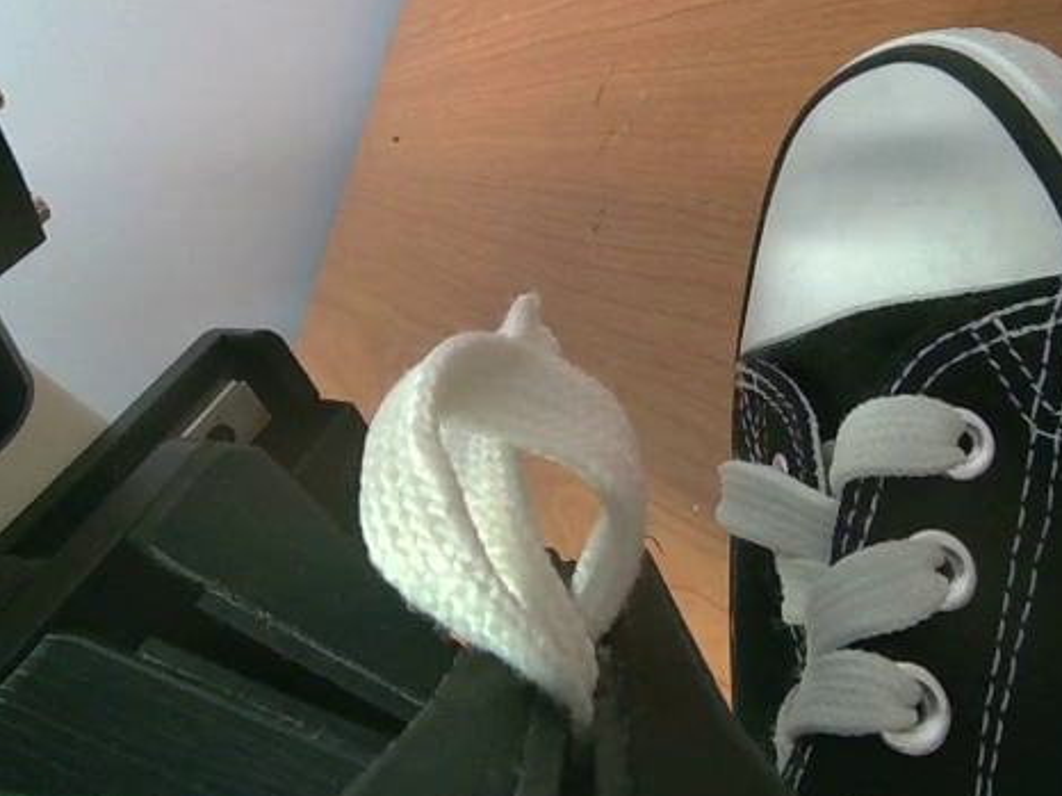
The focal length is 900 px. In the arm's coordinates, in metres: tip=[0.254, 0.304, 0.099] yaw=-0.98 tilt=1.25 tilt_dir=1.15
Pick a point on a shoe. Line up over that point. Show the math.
Shoe: pixel (1003, 509)
Where the gripper would land: (834, 624)
Gap right in the picture ≈ 0.017 m
Gap up in the picture ≈ 0.013 m
Picture right, in the arm's axes = (cos(yaw), sin(yaw)) = (cos(-0.98), sin(-0.98)) = (0.557, -0.830)
Picture up, in the arm's axes = (-sin(yaw), cos(yaw)) = (0.830, 0.557)
Move = gap right × picture right + gap up × picture up = 0.017 × (0.557, -0.830) + 0.013 × (0.830, 0.557) = (0.020, -0.007) m
Goal = tip + move = (0.254, 0.304) + (0.020, -0.007) = (0.274, 0.297) m
Distance to move = √(0.020² + (-0.007)²) = 0.021 m
Lined up before moving (within 0.02 m)? 0.021 ≥ 0.02, so no
